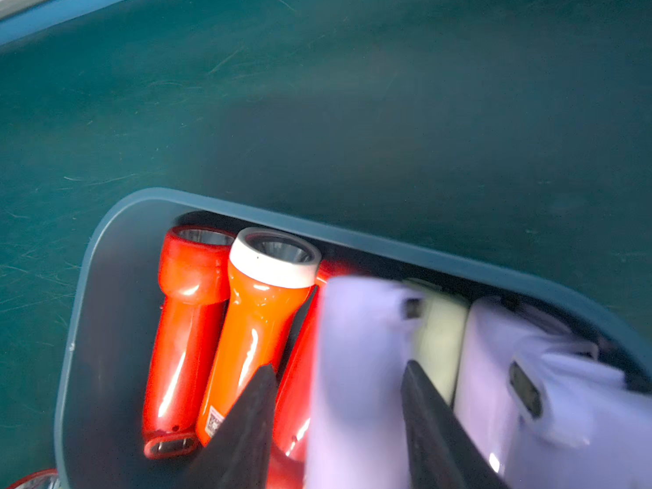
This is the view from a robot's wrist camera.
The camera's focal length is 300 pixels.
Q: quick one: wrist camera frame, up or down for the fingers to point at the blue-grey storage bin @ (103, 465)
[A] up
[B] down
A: [B] down
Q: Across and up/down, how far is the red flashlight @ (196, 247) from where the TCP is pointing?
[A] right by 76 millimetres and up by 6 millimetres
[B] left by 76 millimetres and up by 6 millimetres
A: [B] left by 76 millimetres and up by 6 millimetres
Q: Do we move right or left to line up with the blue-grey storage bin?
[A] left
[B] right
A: [A] left
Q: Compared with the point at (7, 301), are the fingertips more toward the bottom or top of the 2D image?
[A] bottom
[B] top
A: [A] bottom
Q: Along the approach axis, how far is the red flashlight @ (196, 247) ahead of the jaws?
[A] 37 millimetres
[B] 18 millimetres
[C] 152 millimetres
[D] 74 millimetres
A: [D] 74 millimetres
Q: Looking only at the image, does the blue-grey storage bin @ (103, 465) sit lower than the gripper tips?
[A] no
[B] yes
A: [B] yes
